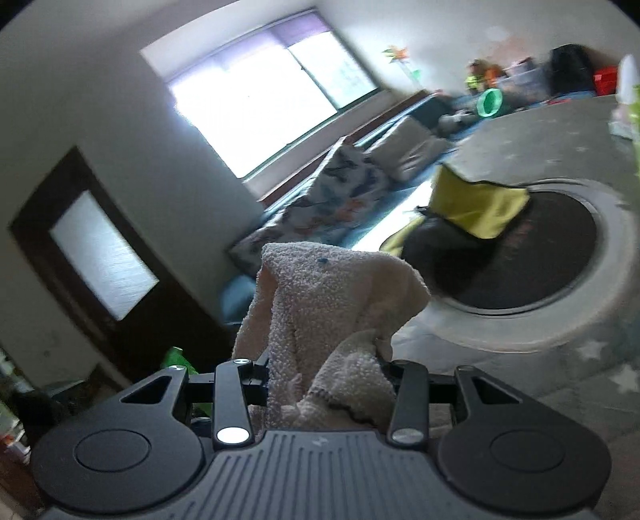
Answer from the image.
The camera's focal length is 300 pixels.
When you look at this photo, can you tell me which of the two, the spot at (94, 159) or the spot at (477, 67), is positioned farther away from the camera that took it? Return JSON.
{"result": "spot at (477, 67)"}
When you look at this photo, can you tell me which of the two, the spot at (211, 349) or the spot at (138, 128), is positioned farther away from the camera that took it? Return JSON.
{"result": "spot at (211, 349)"}
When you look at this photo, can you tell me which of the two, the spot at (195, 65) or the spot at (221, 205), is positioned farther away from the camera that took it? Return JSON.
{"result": "spot at (195, 65)"}
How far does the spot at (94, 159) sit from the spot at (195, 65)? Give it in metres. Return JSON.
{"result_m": 1.58}
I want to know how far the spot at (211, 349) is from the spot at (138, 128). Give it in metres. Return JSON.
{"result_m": 1.67}
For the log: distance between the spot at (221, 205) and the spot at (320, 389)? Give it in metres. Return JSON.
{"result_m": 1.98}
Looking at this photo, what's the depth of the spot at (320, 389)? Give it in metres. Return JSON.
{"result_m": 0.09}
